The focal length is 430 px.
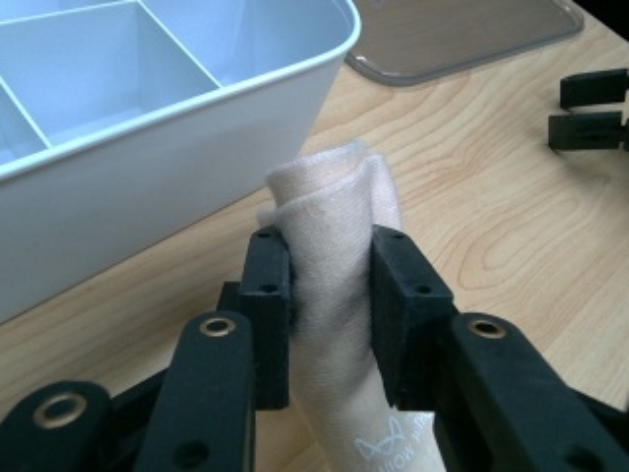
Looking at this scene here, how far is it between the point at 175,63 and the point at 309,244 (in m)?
0.115

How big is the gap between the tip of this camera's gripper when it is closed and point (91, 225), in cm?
7.1

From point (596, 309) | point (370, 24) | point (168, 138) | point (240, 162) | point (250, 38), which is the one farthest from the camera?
point (370, 24)

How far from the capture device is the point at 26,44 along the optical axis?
145 mm

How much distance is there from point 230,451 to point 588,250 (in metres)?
0.271

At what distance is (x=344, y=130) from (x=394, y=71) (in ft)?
0.243

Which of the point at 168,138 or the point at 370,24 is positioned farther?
the point at 370,24

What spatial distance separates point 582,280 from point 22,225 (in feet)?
0.863

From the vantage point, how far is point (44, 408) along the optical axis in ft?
0.172

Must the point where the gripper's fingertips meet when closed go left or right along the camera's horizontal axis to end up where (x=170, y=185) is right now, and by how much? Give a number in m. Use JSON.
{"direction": "left", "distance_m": 0.050}

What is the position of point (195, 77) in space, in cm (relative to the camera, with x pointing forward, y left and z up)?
(15.9, 4.5, 6.0)

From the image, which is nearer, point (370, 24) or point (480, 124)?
point (480, 124)

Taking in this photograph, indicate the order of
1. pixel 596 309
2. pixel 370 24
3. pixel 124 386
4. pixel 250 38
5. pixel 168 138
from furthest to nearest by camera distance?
pixel 370 24, pixel 596 309, pixel 250 38, pixel 124 386, pixel 168 138

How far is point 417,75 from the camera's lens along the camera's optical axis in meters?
0.293

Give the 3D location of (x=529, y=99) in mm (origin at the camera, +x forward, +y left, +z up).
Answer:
(333, -162, 103)

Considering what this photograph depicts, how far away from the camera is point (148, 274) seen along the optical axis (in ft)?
0.543

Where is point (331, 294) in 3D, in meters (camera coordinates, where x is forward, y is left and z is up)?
(0.091, -0.003, -0.012)

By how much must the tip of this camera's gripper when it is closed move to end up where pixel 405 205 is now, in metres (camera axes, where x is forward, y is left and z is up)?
(0.117, -0.046, 0.024)

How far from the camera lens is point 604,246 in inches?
10.44

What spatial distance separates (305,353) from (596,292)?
0.215m

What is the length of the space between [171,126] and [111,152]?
1.8 centimetres

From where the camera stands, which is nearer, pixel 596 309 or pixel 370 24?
pixel 596 309

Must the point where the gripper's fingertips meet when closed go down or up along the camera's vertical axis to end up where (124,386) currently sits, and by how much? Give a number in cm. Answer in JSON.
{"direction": "down", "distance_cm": 4.4}

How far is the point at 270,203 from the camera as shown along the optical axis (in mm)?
203

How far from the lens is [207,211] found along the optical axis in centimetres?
18.0

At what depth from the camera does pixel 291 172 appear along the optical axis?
0.288 feet

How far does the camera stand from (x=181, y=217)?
167 mm
